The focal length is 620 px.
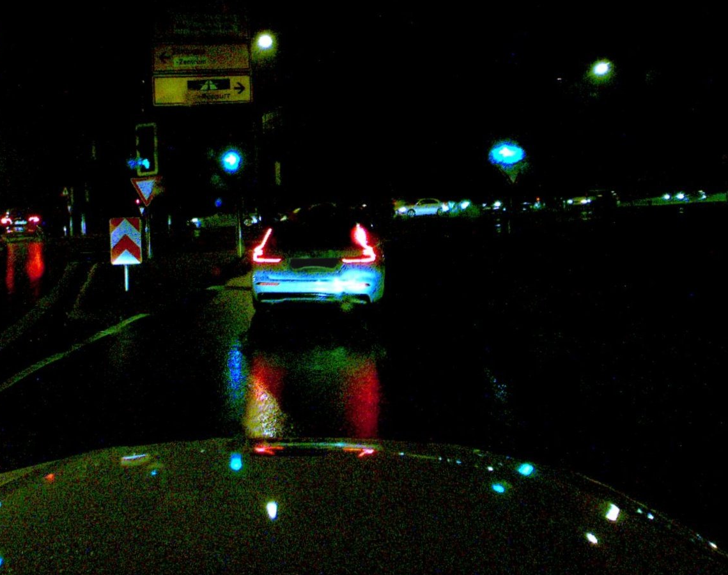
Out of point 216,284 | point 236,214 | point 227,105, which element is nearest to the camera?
point 216,284

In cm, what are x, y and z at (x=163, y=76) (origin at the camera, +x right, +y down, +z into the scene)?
(-499, -509, 1430)

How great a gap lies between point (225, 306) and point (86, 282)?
14.2 feet

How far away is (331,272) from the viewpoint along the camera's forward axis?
7.79 m

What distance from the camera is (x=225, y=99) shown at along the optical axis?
1477 centimetres

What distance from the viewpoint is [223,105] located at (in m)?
17.0

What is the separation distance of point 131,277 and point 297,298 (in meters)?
5.22

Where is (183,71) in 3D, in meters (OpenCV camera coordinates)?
(-4.51, -5.26, 14.43)

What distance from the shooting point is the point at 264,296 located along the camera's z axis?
784cm

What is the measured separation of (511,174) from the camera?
1807 cm

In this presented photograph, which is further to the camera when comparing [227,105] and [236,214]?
[236,214]

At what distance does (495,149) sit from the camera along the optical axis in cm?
1800

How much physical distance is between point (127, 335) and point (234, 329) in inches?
51.5

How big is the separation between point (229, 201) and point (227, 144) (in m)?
14.4

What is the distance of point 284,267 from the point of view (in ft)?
25.7

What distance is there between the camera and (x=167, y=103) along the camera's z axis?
14405mm

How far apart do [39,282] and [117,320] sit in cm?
528

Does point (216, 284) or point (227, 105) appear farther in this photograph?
point (227, 105)

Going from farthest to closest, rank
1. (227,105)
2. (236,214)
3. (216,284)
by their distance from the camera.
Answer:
(236,214)
(227,105)
(216,284)

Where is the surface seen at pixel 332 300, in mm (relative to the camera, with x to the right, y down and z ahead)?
(-438, 157, 7773)

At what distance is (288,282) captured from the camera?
781 centimetres

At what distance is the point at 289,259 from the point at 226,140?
3061 cm
